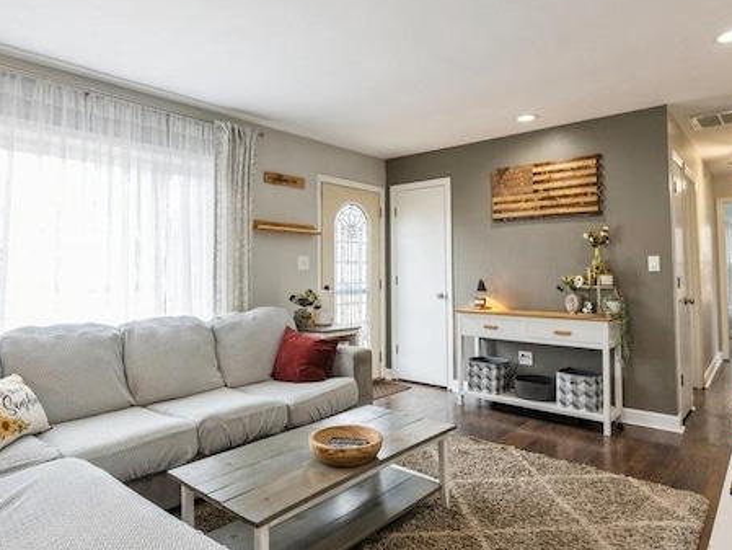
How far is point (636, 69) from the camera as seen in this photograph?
3.03m

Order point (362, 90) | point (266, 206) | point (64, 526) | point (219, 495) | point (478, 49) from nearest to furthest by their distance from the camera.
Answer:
point (64, 526) → point (219, 495) → point (478, 49) → point (362, 90) → point (266, 206)

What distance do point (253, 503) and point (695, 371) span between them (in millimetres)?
4813

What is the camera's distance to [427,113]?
3.83m

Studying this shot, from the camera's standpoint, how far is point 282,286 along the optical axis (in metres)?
4.21

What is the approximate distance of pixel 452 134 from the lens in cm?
447

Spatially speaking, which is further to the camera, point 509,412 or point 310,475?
point 509,412

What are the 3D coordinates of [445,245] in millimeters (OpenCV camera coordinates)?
(799, -305, 4973)

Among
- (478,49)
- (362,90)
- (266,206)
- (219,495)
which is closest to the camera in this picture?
(219,495)

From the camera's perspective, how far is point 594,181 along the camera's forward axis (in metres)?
4.02

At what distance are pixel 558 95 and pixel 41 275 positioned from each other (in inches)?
141

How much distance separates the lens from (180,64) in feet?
9.32

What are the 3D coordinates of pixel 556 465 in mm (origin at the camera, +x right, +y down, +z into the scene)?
(1131, 1136, 3014)

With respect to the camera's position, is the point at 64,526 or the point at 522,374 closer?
the point at 64,526

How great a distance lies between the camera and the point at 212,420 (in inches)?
97.1

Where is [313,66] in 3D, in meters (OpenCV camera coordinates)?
(-0.33, -1.28, 2.90)

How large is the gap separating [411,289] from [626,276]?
2.04 metres

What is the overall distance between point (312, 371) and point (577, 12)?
256 centimetres

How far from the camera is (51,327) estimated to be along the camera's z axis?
2.59 metres

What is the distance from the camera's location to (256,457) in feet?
6.79

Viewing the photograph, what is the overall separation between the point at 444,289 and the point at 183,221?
2698 mm

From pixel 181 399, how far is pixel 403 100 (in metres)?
2.53
